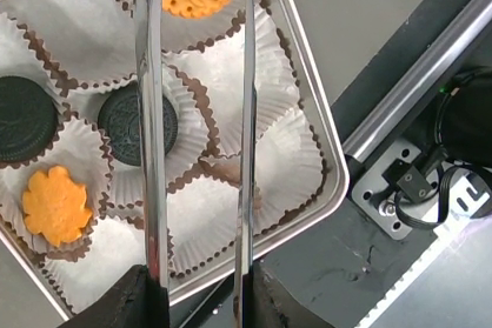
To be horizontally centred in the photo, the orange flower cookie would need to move right.
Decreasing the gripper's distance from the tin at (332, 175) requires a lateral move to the right.
